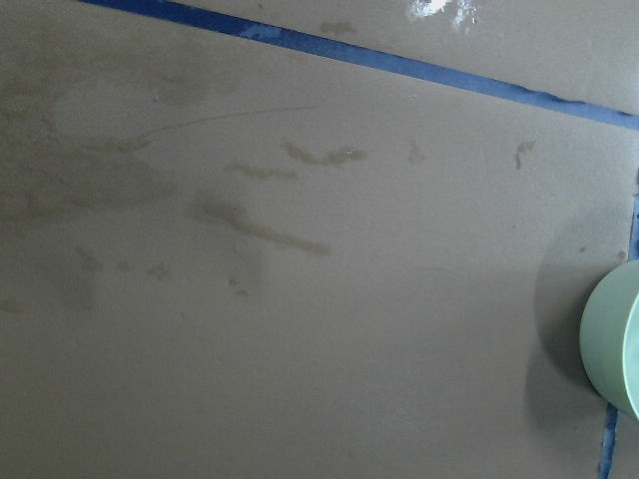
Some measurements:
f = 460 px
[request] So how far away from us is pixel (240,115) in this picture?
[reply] 24.4 cm
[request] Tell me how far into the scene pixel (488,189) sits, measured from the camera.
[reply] 27.9 cm
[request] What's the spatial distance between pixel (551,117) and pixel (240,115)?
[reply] 19.1 cm
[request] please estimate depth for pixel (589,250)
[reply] 29.6 cm
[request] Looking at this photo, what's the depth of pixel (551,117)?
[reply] 28.8 cm
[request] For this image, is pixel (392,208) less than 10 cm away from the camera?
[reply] no
